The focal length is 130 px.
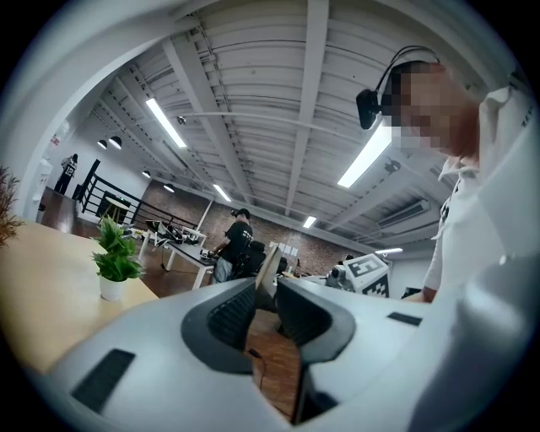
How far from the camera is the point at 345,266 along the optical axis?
0.21 meters

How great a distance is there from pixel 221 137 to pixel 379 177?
9.912 feet

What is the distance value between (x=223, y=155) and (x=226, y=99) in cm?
112.3

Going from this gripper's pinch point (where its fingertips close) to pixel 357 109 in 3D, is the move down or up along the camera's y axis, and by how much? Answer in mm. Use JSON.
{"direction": "up", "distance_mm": 1309}

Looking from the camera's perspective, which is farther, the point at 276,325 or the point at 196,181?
the point at 196,181

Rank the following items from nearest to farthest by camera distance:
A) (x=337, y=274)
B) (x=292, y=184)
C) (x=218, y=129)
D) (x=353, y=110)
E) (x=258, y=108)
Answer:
(x=337, y=274), (x=353, y=110), (x=258, y=108), (x=218, y=129), (x=292, y=184)

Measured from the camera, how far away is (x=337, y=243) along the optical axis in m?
4.58

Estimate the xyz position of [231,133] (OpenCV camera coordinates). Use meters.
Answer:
(-0.763, -1.637, 2.264)

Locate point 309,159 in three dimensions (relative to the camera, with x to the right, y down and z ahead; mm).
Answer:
(759, -1049, 2264)

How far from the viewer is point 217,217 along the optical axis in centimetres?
484.5

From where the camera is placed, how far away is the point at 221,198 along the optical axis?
491.8cm

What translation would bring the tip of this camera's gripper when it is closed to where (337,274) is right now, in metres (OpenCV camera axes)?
(0.118, 0.057, 0.095)

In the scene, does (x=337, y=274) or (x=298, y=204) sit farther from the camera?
(x=298, y=204)

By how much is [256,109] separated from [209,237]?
14.747 feet

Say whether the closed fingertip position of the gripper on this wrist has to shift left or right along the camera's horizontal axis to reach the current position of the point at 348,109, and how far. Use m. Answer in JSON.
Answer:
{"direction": "right", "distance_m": 0.945}

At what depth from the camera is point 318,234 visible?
4702 millimetres

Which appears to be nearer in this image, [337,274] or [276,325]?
[337,274]

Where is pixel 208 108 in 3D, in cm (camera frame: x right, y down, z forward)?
(-94.8, -166.7, 153.9)

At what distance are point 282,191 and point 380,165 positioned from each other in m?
2.69

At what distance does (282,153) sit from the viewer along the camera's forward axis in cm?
238.3

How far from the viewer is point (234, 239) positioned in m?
1.64

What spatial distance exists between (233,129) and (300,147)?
139.2cm

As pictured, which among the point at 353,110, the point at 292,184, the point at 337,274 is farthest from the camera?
the point at 292,184

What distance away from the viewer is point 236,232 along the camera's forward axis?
1676 millimetres

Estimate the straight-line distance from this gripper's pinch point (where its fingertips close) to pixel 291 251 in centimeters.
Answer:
477.6

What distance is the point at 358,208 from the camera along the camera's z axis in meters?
2.67

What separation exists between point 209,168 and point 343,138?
4077 millimetres
